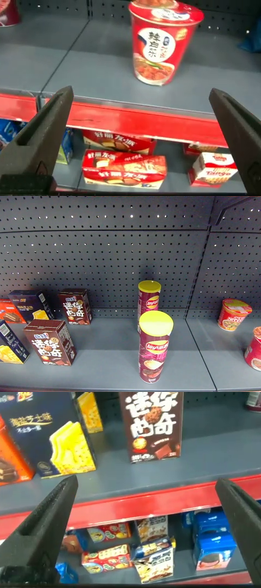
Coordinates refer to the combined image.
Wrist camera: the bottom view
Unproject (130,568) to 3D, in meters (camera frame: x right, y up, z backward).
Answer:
(-0.001, -0.255, -0.584)

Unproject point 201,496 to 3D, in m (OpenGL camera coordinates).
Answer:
(0.110, -0.010, -0.280)

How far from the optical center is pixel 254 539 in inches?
3.25

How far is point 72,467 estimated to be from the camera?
31.6 centimetres

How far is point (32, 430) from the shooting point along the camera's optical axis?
26.7cm

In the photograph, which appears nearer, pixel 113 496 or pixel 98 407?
pixel 113 496

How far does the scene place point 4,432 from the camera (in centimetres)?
27.8

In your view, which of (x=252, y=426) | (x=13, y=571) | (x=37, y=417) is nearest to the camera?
(x=13, y=571)

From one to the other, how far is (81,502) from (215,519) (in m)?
0.432

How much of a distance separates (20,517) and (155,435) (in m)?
0.246

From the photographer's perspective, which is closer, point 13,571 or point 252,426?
point 13,571

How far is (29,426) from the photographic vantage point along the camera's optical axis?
263 mm

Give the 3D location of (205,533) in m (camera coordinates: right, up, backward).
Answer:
(0.221, -0.130, -0.530)

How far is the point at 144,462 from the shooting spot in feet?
1.066

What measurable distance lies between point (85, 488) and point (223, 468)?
0.226 m

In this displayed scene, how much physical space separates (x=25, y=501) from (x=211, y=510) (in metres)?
0.563

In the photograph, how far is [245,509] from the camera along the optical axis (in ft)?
0.296

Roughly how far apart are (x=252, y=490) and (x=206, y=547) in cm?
26.1

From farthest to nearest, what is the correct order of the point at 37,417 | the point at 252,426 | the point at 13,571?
1. the point at 252,426
2. the point at 37,417
3. the point at 13,571

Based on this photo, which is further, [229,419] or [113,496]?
[229,419]

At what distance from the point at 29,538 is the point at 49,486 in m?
0.259

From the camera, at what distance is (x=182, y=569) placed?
573mm

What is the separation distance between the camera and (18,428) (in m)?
0.264
